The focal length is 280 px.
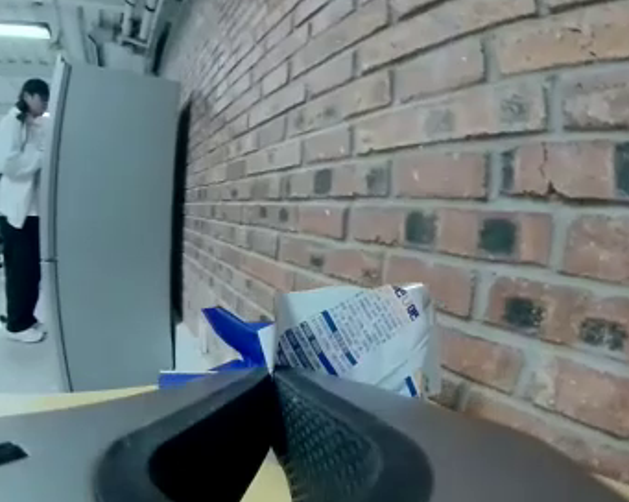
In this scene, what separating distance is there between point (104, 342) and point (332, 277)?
1169mm

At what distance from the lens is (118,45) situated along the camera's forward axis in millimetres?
1938

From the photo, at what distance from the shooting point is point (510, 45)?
0.671 feet

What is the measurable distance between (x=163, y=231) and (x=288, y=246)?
86.6cm

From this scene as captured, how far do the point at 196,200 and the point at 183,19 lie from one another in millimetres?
1582

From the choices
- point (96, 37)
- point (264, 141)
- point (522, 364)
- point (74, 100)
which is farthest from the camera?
point (96, 37)

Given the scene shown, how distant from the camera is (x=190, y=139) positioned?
3.608 ft

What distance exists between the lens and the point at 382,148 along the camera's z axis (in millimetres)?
341

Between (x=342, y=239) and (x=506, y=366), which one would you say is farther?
(x=342, y=239)

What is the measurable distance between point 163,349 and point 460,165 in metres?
1.396

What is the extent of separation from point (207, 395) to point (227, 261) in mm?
710

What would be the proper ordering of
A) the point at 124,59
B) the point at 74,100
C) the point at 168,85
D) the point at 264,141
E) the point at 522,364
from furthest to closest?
the point at 124,59 → the point at 168,85 → the point at 74,100 → the point at 264,141 → the point at 522,364

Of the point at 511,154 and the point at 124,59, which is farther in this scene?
the point at 124,59

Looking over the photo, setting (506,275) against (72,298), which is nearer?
(506,275)

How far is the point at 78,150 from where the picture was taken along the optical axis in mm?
822

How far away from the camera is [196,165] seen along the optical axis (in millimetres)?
1019

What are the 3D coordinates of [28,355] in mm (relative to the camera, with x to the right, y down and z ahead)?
(-1631, 661, 1091)

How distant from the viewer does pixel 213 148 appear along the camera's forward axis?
2.814ft

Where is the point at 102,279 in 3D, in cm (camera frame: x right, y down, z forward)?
(-88.0, 13.6, 97.1)

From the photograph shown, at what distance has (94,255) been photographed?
3.078 ft

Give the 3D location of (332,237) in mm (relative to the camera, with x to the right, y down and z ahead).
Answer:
(28, -21, 423)

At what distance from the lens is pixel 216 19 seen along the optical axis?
2.810 feet

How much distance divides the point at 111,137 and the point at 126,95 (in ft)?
0.650
